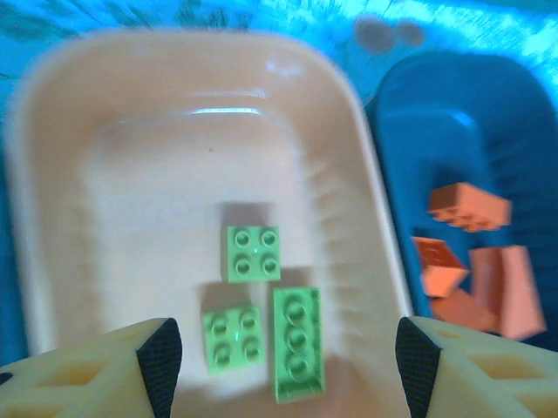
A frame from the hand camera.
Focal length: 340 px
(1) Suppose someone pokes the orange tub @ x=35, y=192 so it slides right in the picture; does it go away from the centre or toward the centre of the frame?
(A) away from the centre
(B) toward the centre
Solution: B
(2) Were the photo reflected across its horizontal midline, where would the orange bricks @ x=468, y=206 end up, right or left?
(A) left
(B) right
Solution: B
